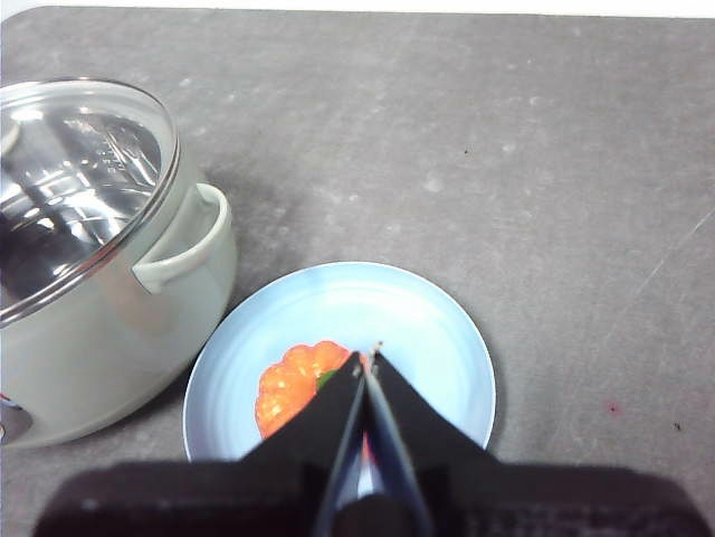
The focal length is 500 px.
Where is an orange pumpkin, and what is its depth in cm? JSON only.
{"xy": [288, 383], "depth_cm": 29.5}
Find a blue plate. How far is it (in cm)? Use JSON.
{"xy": [355, 304], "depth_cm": 39.1}
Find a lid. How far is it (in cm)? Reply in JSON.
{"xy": [91, 145], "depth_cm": 40.4}
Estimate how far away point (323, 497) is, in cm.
7.1
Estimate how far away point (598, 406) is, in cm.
32.5
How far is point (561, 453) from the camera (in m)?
0.310
